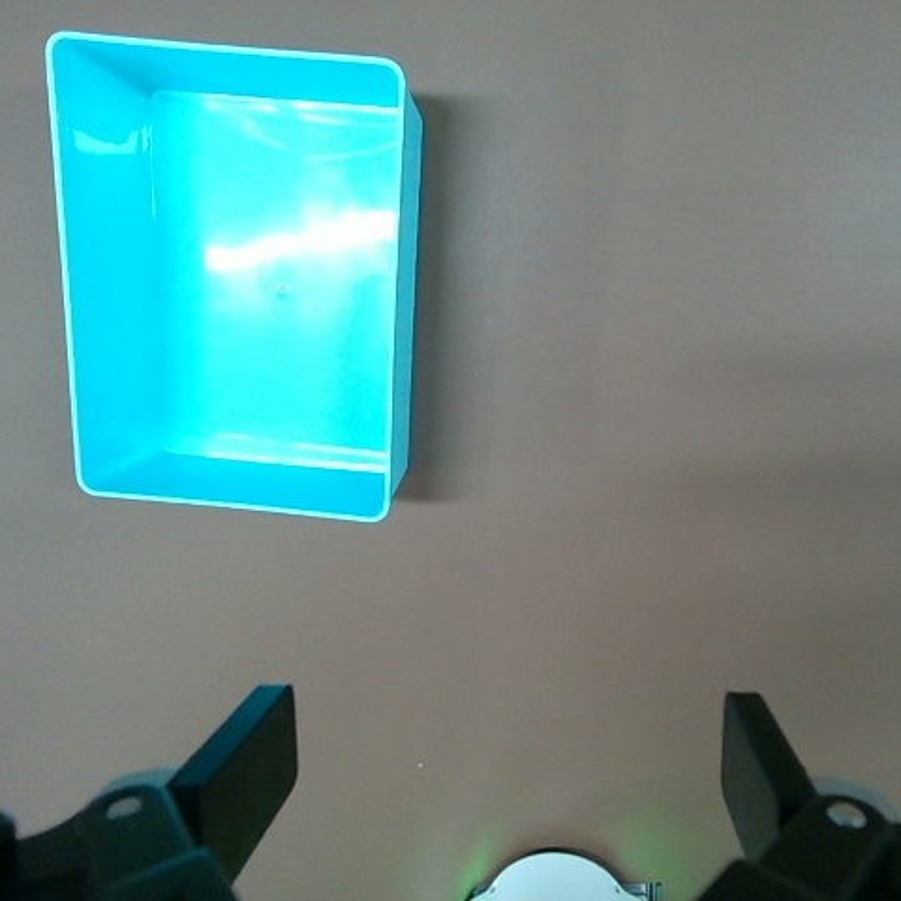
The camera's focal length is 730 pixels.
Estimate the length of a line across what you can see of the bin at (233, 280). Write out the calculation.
Real size ≈ 32.4 cm
Edges: (217, 506), (236, 48)
Size in the image = √((236 − 217)² + (506 − 48)²) = 458 px
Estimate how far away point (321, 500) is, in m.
0.574
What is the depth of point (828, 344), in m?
0.603
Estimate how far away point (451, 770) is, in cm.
71.5
